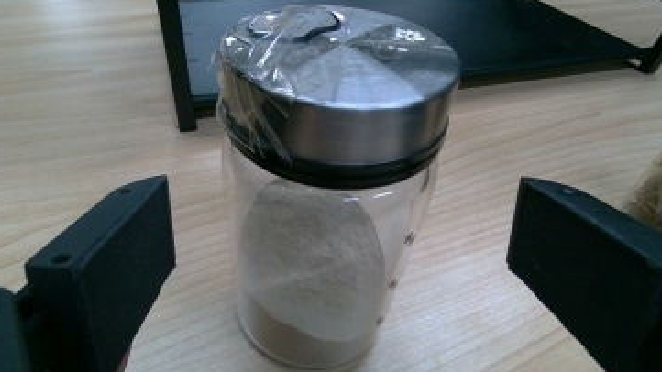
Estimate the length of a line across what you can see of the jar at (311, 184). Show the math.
Actual span ≈ 11.4 cm
Edge pixels: (271, 356), (352, 10)
Span in pixels = √((352 - 271)² + (356 - 10)²) = 355 px
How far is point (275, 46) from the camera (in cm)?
8.8
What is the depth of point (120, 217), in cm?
7.5
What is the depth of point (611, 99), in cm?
30.5
